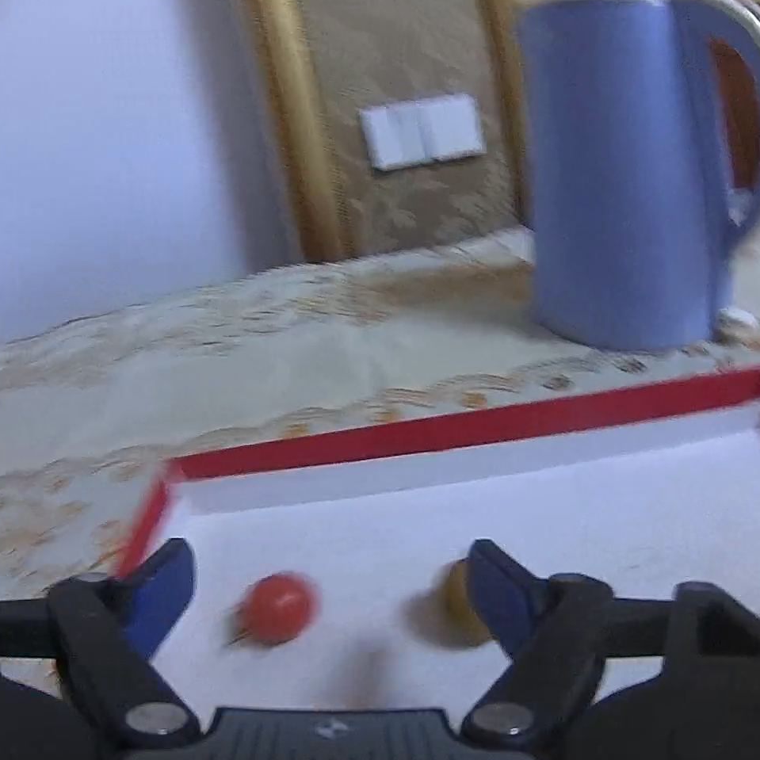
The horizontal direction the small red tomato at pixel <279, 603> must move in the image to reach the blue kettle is right.
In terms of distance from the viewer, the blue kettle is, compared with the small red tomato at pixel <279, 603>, farther.
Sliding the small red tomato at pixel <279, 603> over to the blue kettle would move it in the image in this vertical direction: up.
